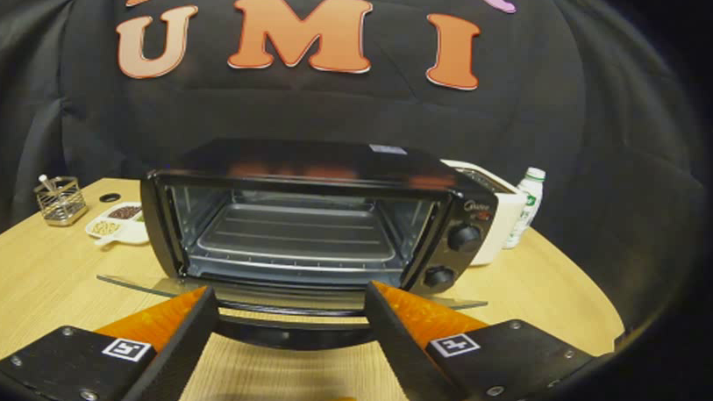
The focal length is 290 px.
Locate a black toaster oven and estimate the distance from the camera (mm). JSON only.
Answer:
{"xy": [326, 217], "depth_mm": 464}

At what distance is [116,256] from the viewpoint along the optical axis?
1.096ft

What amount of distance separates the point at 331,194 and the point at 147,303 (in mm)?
285

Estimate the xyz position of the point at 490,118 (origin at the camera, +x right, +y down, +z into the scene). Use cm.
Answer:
(43.1, -27.6, 79.0)

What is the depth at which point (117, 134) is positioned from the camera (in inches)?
26.74

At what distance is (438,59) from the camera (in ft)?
2.268

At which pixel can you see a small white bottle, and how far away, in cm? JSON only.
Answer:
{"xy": [533, 197], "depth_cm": 48.7}

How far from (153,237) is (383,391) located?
12.64 inches

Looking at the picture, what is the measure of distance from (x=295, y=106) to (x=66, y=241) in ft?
2.191

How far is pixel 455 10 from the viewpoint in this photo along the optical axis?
24.26 inches

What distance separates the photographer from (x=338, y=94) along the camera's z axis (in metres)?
0.717

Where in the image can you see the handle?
[295,335]

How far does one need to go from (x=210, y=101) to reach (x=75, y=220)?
1.690ft

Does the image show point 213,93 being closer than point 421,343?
No

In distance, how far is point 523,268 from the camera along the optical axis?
0.489 m

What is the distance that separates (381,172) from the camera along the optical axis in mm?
328

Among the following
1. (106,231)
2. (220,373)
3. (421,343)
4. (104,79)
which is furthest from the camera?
(104,79)

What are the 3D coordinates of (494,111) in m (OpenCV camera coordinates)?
(0.443, -0.299, 0.778)

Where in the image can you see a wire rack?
(295,234)

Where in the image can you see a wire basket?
[60, 201]

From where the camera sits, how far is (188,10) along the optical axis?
20.80 inches

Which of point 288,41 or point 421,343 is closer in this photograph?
point 421,343
